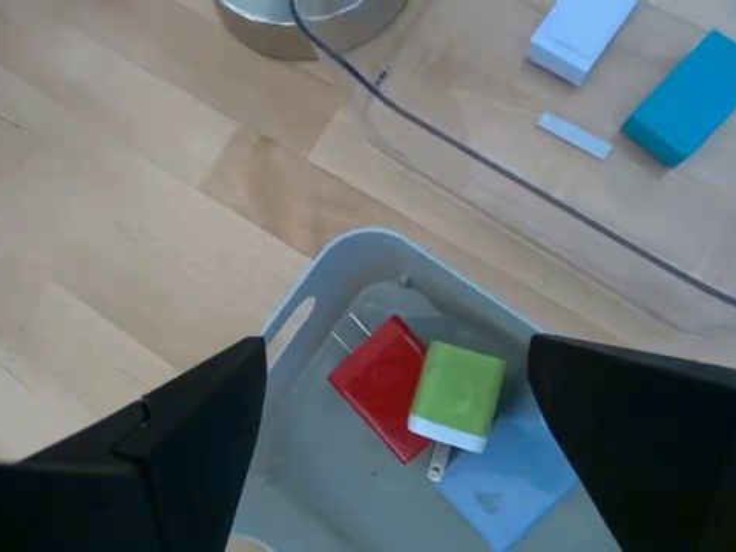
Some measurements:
Distance, please: fingertips to the red charger. Answer in m. Answer in a sentence.
Answer:
The distance separating the red charger from the fingertips is 0.129 m.
Measure how far the blue block at column 721, row 71 is from the gripper's fingertips. Answer in m. Answer in a sentence.
Answer:
The Euclidean distance from the gripper fingertips to the blue block at column 721, row 71 is 0.248 m.
Gripper needs to face the green block at column 456, row 399. What's the shift across and up/down? Answer in m. Answer in a sentence.
Answer:
For a straight-on approach to the green block at column 456, row 399, shift the end effector 0.029 m to the right and 0.060 m down.
